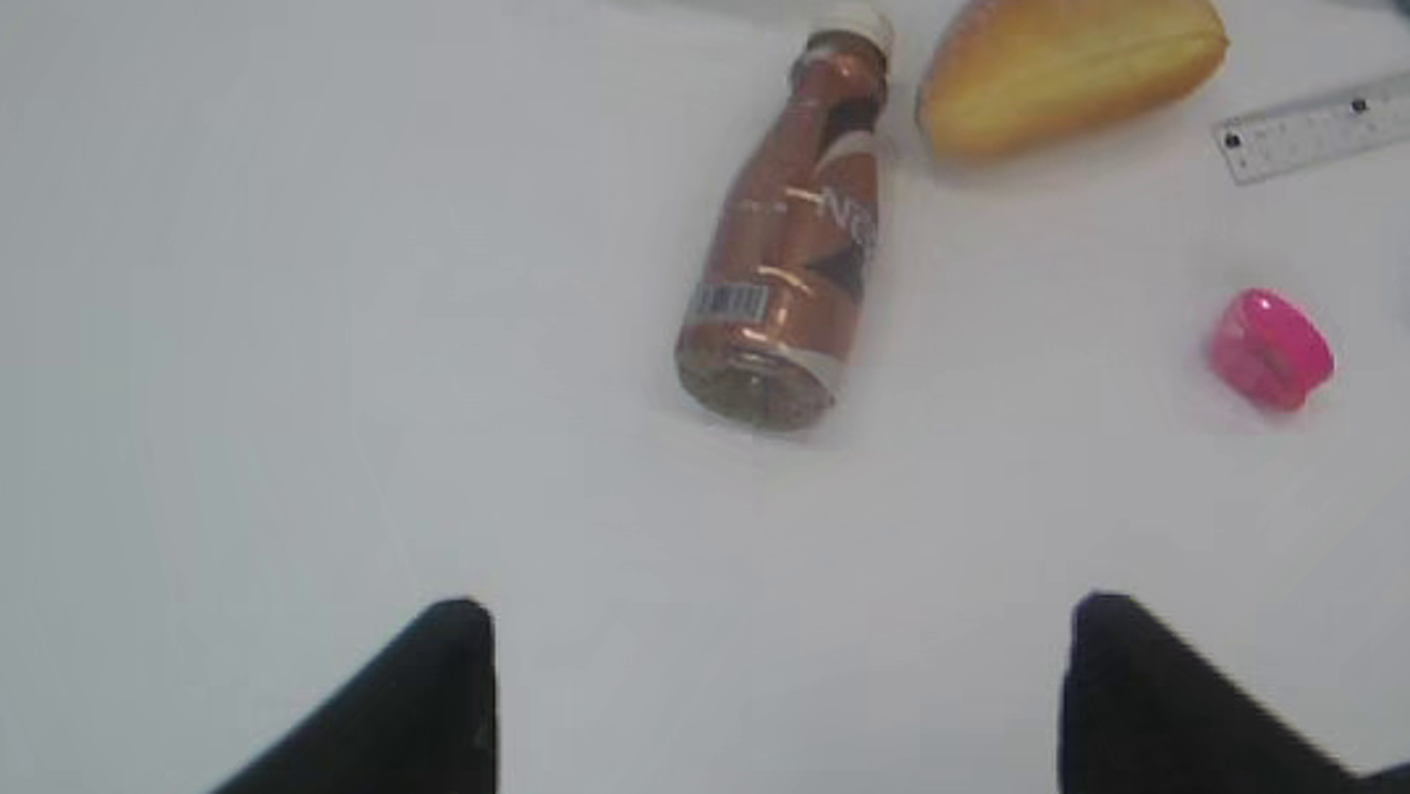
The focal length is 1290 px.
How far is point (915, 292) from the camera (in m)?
0.482
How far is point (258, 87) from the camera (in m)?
0.540
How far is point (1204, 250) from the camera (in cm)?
48.4
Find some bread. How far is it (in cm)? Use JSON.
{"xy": [1086, 37], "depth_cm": 46.0}
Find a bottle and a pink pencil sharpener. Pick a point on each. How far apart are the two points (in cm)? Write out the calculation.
Bottle: at (779, 300), depth ~ 41.6 cm
Pink pencil sharpener: at (1267, 352), depth ~ 43.0 cm
Difference across the image ~ 16.3 cm
Depth difference = 43.0 - 41.6 = 1.4 cm
Straight-line distance = sqrt(difference across the image**2 + depth difference**2) = sqrt(16.3**2 + 1.4**2) = 16.4 cm
